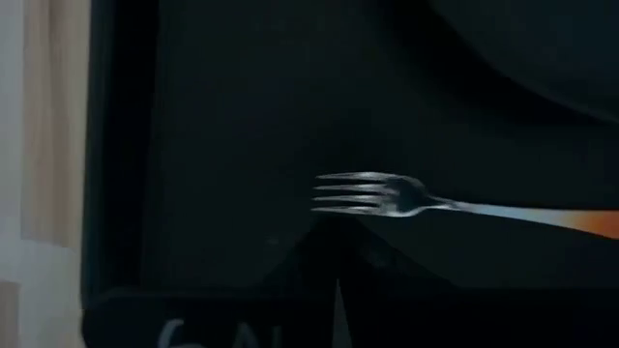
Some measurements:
- So is the spot at (61, 276) further from the camera than 9 cm, would you say? Return a boolean.
- true
- Where along the depth axis is the spot at (52, 19), counting from the camera? Roughly is fine.
- Measured from the camera, the spot at (52, 19) is 16 cm away.
- nearer the camera? the spot at (134, 271) or the spot at (385, 50)
- The spot at (134, 271) and the spot at (385, 50) differ in depth, and the closer of them is the spot at (385, 50).
- Work out how far the spot at (413, 154) is from the camera's viewpoint. Roughly is fine.
- The depth of the spot at (413, 154) is 16 cm.
- How far does the spot at (499, 189) lie from the point of view of this shot? Roughly is fine.
- The spot at (499, 189) lies at roughly 16 cm from the camera.
